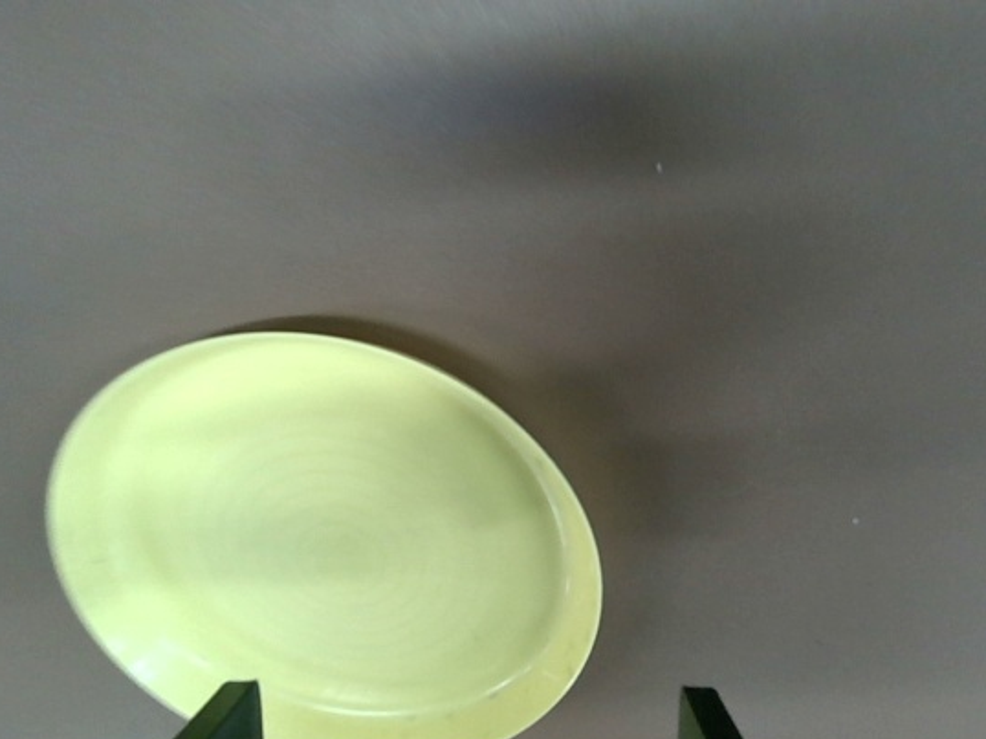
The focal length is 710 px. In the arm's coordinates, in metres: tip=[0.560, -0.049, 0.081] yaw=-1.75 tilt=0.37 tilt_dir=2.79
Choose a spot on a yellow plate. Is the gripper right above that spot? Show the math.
Yellow plate: at (295, 512)
Going straight down, the gripper lands at: (504, 504)
Error right in the picture ≈ -0.074 m
Error up in the picture ≈ -0.006 m
Picture right, in the arm's axes = (cos(yaw), sin(yaw)) = (cos(-1.75), sin(-1.75)) = (-0.178, -0.984)
Picture up, in the arm's axes = (-sin(yaw), cos(yaw)) = (0.984, -0.178)
Move = error right × picture right + error up × picture up = -0.074 × (-0.178, -0.984) + (-0.006) × (0.984, -0.178) = (0.007, 0.074) m
Target = tip + move = (0.560, -0.049) + (0.007, 0.074) = (0.567, 0.025) m
Length of the move = √(0.007² + 0.074²) = 0.074 m
Lined up (within 0.02 m)? 0.074 ≥ 0.02, so no
